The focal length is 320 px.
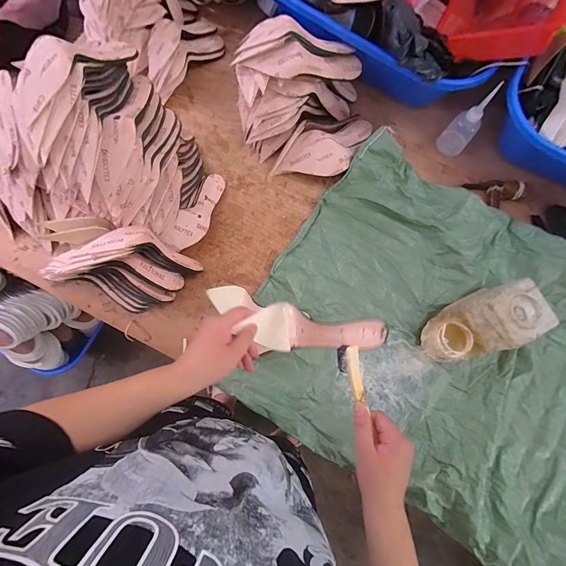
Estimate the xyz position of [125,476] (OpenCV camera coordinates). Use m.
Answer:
(-0.129, 0.159, 0.259)

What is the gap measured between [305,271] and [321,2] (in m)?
0.590

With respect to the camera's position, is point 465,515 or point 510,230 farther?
point 510,230

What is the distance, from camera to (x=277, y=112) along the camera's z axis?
2.284 ft

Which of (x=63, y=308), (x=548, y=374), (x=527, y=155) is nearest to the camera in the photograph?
(x=548, y=374)

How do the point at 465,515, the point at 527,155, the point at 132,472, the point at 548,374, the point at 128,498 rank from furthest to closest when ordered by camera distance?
the point at 527,155, the point at 548,374, the point at 465,515, the point at 132,472, the point at 128,498

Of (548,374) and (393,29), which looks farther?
(548,374)

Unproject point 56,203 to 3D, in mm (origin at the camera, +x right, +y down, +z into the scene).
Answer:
(-459, -161, 641)

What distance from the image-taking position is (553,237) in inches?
25.96

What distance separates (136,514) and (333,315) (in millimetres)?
511

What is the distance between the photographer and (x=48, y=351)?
1060mm

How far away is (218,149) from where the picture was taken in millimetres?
768

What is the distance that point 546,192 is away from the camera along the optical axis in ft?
2.454

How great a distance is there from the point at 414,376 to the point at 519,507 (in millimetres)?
293

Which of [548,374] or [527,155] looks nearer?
[548,374]

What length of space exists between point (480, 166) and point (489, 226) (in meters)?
0.189

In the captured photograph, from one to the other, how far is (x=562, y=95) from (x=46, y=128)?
35.94 inches

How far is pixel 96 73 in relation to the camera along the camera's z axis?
1.636 ft

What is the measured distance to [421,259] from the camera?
0.699 metres

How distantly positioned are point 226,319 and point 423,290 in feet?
1.519

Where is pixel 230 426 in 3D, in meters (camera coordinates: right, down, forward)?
(-0.072, 0.198, 0.436)

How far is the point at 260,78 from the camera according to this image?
665 mm

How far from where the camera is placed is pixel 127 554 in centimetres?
18.8
